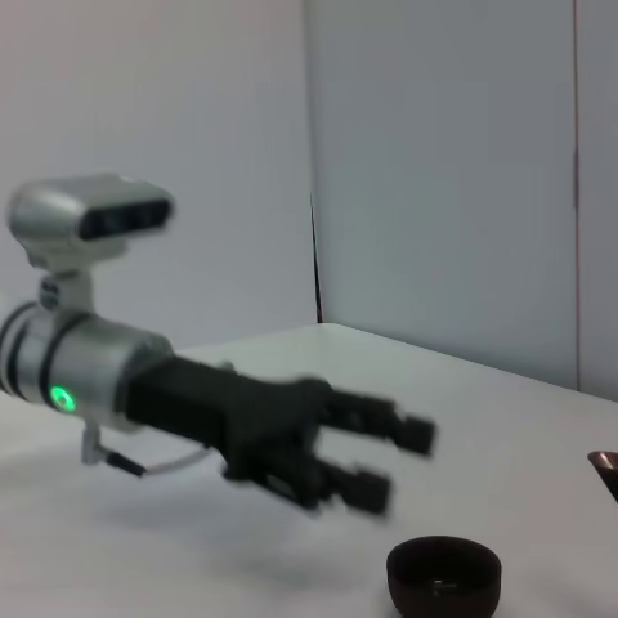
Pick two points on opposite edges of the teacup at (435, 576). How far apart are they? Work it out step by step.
Actual span ~ 4.8 cm
Endpoints: (388, 576), (501, 576)
Span in pixels = 501 - 388 = 113 px
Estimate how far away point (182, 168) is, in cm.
87.8
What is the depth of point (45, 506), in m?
0.516
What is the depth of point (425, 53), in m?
0.762
